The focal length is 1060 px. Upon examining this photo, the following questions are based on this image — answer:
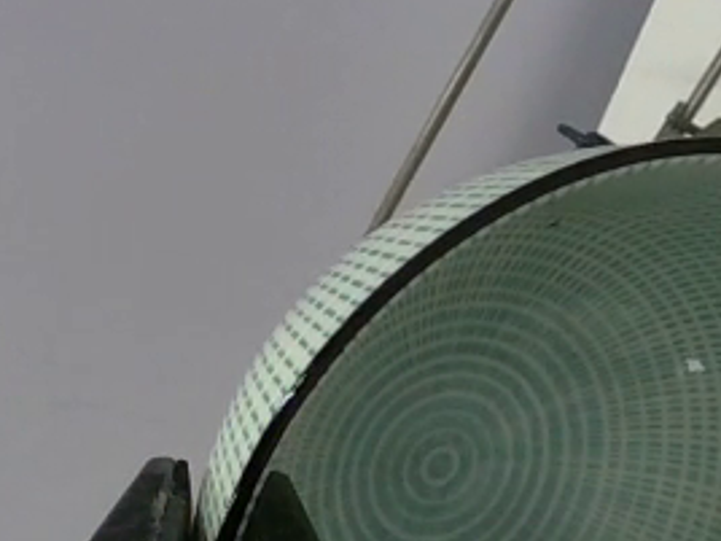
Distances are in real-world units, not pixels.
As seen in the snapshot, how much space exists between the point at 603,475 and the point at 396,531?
0.120 ft

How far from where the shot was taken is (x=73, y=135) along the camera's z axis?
0.410 metres

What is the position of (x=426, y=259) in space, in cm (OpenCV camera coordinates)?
(0.7, -0.1, 11.1)

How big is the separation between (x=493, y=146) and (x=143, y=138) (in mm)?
167

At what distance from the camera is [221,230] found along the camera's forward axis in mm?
451

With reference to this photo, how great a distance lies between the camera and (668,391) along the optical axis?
0.171 meters

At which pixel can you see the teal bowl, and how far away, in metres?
(628,434), 0.175 metres

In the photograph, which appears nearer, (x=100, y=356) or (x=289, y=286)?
(x=100, y=356)

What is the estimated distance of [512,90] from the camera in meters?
0.499

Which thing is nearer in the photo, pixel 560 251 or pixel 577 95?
pixel 560 251

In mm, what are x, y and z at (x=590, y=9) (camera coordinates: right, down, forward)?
(104, -119, 505)

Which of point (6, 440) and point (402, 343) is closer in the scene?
point (402, 343)

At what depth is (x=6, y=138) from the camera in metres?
0.398

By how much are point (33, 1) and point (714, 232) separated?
31.0 cm

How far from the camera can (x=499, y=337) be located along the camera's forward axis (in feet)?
0.536

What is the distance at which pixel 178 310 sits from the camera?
1.481 feet

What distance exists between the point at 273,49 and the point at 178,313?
0.117 m

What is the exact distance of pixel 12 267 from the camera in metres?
0.412
